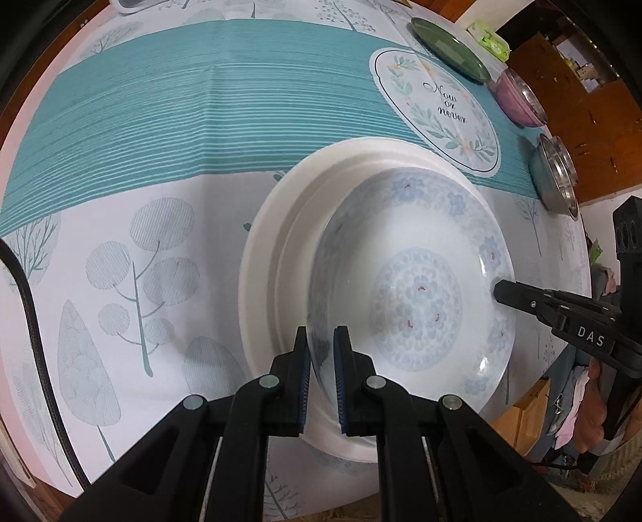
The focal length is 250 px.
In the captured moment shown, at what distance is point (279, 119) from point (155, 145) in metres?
0.091

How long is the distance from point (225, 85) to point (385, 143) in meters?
0.134

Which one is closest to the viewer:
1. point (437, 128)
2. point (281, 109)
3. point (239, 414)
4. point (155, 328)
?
point (239, 414)

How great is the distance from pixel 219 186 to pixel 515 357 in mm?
323

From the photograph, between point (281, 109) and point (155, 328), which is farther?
point (281, 109)

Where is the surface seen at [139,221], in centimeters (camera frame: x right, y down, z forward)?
(-11.0, -3.1, 11.9)

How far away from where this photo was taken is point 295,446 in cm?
12.9

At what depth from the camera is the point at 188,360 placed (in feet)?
0.393

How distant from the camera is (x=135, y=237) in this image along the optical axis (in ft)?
0.386

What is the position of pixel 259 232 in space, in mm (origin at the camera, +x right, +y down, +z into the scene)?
(-30, -20, 119)

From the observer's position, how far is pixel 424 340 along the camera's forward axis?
0.498ft

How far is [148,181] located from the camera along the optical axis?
12.2cm

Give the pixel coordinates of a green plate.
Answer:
[449,50]

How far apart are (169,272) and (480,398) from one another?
23.5 cm

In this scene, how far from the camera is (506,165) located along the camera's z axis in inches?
9.30

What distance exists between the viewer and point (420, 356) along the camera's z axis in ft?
0.492

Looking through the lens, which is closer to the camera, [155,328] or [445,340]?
[155,328]

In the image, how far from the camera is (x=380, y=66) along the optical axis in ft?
0.635
